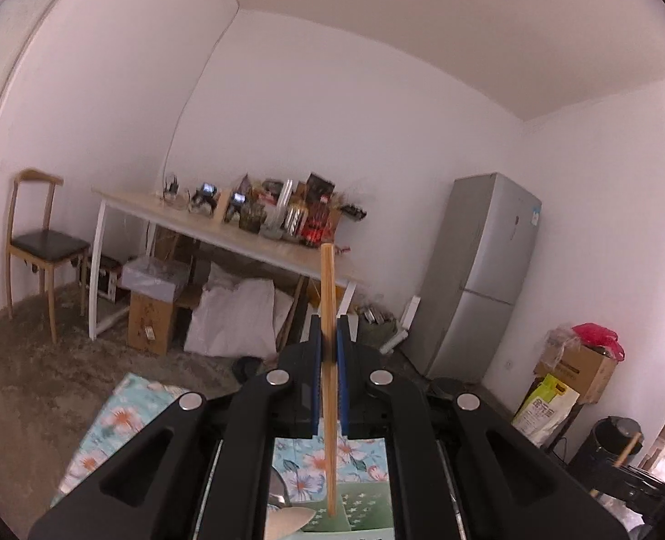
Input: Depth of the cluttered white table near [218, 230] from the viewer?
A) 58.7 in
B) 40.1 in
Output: B
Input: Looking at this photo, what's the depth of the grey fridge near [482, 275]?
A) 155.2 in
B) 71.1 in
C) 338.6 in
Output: B
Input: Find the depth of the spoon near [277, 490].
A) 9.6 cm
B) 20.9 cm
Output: B
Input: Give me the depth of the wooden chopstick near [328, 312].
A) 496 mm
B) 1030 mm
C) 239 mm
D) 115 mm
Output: D
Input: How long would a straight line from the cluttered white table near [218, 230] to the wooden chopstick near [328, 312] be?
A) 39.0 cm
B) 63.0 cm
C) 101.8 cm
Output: C
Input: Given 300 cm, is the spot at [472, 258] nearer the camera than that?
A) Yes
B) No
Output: A
